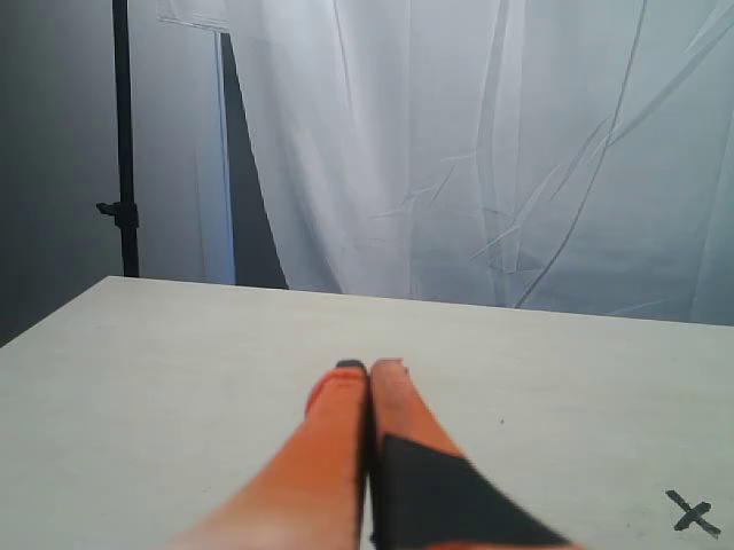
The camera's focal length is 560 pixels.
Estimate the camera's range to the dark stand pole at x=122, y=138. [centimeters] 77.6cm
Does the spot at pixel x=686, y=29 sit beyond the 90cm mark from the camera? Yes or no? No
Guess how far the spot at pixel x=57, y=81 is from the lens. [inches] 36.4in
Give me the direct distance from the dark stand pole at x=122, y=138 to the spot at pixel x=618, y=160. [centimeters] 66.9cm
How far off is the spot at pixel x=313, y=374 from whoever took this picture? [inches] 21.6in
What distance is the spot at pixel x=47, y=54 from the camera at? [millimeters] 910mm
